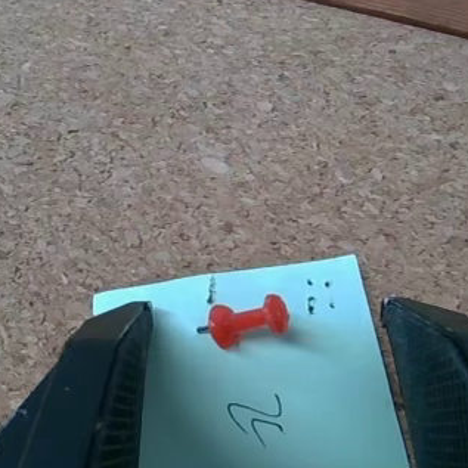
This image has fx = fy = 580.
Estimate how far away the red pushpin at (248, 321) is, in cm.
10.6
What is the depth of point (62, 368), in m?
0.08
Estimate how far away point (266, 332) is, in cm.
10.6
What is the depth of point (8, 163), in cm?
13.4
